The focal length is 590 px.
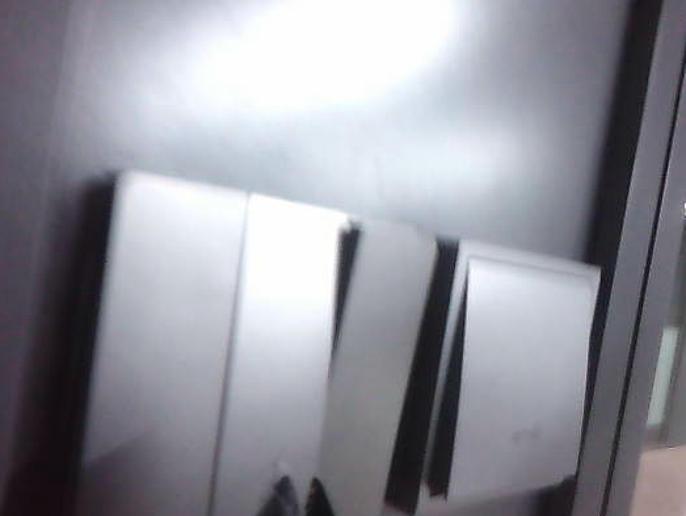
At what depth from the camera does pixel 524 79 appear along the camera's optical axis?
212mm

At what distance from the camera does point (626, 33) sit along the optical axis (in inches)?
9.92

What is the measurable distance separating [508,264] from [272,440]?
0.098 meters

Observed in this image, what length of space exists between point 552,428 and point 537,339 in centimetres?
3.9

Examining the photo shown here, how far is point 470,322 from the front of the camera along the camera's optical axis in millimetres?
187

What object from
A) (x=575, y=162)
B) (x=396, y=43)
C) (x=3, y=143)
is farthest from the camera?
(x=575, y=162)

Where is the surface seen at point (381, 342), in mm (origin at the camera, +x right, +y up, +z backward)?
(11, -24, -167)

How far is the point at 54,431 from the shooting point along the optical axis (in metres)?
0.121

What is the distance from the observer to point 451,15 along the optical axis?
18.6 cm

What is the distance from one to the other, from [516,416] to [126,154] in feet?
0.511

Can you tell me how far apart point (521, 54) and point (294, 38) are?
9.7cm

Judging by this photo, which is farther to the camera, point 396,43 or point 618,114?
point 618,114

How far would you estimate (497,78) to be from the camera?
203 millimetres

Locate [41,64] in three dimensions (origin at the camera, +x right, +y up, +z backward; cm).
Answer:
(-5.5, 3.5, -11.1)

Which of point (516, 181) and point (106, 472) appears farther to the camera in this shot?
point (516, 181)

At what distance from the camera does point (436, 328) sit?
0.181 m

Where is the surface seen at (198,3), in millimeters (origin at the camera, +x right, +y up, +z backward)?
(-32, 56, -133)

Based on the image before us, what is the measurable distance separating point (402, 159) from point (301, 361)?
0.069m

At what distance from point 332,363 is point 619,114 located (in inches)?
7.06

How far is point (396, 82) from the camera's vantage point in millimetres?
174

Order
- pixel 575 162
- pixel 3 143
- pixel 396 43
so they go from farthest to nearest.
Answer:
1. pixel 575 162
2. pixel 396 43
3. pixel 3 143

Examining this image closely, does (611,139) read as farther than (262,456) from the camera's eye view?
Yes

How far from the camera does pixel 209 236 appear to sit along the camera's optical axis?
126 mm
